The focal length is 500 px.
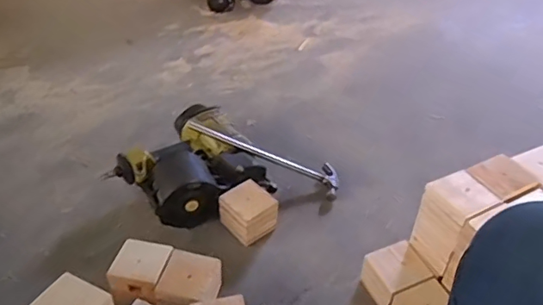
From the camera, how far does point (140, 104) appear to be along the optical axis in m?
1.450

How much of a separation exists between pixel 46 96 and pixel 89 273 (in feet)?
2.170

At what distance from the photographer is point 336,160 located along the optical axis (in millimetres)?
1268

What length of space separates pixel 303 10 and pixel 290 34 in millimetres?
252

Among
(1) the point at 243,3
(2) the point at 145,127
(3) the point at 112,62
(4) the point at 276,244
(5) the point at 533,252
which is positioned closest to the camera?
(5) the point at 533,252

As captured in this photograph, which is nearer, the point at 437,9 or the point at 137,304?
the point at 137,304

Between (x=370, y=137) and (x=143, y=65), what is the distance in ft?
2.491

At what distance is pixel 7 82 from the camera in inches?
60.23

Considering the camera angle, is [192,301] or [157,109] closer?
[192,301]

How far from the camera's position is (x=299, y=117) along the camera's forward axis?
1.398m

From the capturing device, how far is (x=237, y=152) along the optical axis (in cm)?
116.0

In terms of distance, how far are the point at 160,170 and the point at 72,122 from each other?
16.27 inches

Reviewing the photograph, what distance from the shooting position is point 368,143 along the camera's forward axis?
1.317m

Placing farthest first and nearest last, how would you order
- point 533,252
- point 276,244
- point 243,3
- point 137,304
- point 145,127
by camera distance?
1. point 243,3
2. point 145,127
3. point 276,244
4. point 137,304
5. point 533,252

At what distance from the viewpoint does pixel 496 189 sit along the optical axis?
87.6 centimetres

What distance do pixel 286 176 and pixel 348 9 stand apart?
105.1 centimetres

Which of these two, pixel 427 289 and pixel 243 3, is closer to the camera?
pixel 427 289

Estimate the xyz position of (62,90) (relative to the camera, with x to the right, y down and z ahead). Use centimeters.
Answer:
(-61.9, -18.4, 150.1)

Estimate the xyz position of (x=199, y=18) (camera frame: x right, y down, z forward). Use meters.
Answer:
(-0.268, -0.497, 1.884)

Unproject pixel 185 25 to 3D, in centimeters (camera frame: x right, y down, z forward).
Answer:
(-31.1, -45.9, 183.6)

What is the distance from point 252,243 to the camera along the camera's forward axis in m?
1.071

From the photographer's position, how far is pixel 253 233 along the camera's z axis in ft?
3.430

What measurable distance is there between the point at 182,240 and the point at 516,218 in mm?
739
